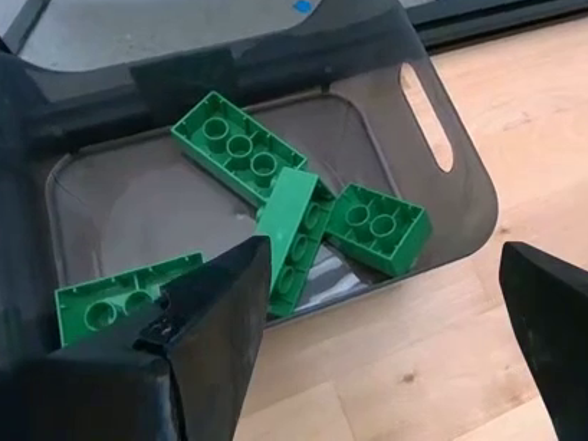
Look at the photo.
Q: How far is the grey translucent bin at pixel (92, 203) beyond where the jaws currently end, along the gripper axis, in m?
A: 0.128 m
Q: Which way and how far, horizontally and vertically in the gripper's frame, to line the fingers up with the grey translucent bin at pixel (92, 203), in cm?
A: left by 14.4 cm, down by 3.5 cm
